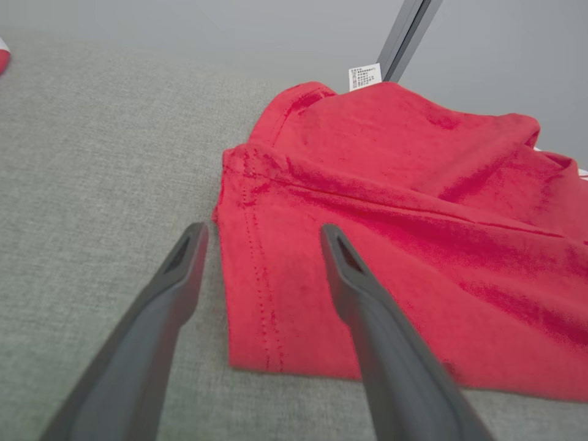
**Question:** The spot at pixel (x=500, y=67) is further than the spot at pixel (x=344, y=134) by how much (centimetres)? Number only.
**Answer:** 36.3

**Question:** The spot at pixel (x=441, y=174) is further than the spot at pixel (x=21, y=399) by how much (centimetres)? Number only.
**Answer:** 11.7

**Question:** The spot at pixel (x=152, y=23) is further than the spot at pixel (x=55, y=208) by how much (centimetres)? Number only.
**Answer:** 37.9

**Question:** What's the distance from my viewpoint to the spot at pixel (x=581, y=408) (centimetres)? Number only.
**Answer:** 13.1

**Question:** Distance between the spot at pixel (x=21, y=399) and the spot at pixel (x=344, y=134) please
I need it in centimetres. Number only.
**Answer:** 21.1

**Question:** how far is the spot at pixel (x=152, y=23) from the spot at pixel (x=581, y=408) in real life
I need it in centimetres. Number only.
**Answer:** 68.6

